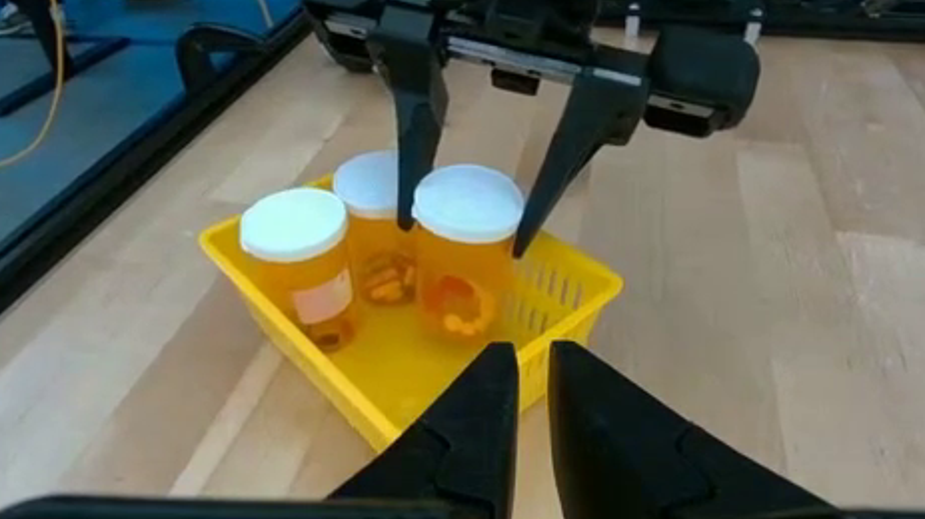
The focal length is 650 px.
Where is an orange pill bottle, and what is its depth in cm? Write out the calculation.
Location: (380, 244)
Endpoints: (361, 153), (388, 305)
Apparent size = √((388 - 361)² + (305 - 153)²) = 154 px
True size ≈ 7.4 cm
Distance from the camera = focal length · true size / apparent size = 650 · 7.4 / 154 = 31.2 cm
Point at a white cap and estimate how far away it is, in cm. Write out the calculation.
Location: (470, 202)
Endpoints: (414, 203), (522, 203)
Apparent size = 522 - 414 = 108 px
True size ≈ 4.4 cm
Distance from the camera = focal length · true size / apparent size = 650 · 4.4 / 108 = 26.5 cm
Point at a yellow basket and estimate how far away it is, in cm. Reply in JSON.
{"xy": [390, 372], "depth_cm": 29.4}
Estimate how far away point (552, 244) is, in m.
0.273
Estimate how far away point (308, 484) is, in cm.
25.2
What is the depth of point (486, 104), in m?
0.504
